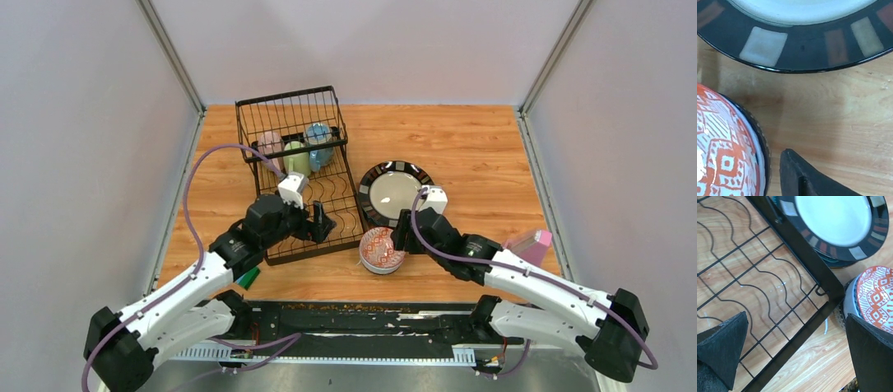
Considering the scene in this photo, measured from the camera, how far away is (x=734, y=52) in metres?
0.203

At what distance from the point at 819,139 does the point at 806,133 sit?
0.038 ft

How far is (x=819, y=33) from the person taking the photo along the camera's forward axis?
0.663ft

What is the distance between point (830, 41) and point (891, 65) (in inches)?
2.76

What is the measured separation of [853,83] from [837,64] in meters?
0.061

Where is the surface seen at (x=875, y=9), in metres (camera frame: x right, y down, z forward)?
(0.048, -0.054, 0.198)

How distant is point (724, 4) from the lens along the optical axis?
0.214 metres

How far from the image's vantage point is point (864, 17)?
7.81 inches

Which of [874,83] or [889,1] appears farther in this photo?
[874,83]

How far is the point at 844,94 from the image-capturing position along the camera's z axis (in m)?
0.250

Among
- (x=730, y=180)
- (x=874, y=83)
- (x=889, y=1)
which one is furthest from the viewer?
(x=874, y=83)

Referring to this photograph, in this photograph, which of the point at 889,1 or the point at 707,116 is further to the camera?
the point at 889,1

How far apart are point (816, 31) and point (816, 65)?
2.4 centimetres

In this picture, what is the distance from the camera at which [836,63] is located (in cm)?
19.2

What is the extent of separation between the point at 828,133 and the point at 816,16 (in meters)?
0.094

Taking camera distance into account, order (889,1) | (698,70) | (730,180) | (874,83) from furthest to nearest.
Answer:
(698,70) → (874,83) → (889,1) → (730,180)

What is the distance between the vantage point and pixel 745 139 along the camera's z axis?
0.531 ft

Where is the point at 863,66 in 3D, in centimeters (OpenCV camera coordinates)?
(5.2, -2.4, 24.8)

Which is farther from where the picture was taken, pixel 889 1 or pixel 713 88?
pixel 713 88

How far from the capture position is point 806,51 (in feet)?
0.652

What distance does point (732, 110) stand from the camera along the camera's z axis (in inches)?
6.49

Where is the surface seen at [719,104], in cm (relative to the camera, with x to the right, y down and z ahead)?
(-4.3, 0.3, 16.5)

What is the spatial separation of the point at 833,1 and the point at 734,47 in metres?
0.071
